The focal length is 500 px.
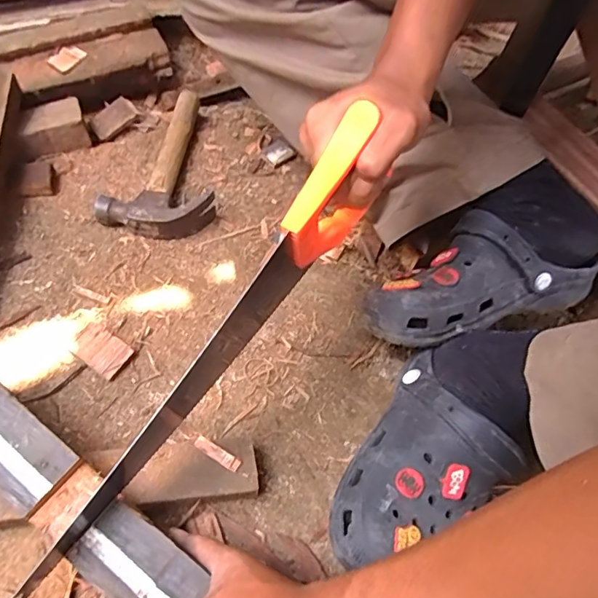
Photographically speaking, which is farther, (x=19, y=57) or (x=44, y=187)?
(x=19, y=57)

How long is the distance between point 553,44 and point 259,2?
24.8 cm

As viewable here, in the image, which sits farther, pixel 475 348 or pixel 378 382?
pixel 378 382

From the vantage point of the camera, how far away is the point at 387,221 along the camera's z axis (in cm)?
55.9

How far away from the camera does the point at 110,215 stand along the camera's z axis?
54.2 centimetres

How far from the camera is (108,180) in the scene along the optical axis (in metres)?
0.599

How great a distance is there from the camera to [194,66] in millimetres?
773

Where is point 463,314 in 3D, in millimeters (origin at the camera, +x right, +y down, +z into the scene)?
(142, 17, 470)

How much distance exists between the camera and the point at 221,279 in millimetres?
538

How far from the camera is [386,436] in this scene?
0.400 m

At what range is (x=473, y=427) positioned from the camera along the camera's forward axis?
378 mm

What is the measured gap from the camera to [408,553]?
24.2 cm

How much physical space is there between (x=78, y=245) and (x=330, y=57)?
1.026ft

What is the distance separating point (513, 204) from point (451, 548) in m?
0.374

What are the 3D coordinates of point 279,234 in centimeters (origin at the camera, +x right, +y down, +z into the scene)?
(-2.5, -6.9, 57.8)

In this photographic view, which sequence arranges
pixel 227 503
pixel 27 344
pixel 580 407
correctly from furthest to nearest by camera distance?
1. pixel 27 344
2. pixel 227 503
3. pixel 580 407

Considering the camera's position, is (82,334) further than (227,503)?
Yes

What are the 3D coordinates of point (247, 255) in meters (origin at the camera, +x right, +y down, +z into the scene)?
(-0.059, -0.045, 0.559)

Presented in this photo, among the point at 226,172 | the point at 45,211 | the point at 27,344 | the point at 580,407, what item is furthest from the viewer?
the point at 226,172

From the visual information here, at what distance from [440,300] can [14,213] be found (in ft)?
1.487

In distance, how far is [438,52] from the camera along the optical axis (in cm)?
39.2

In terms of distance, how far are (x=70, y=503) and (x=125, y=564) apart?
0.061 m

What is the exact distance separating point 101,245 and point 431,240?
356 millimetres
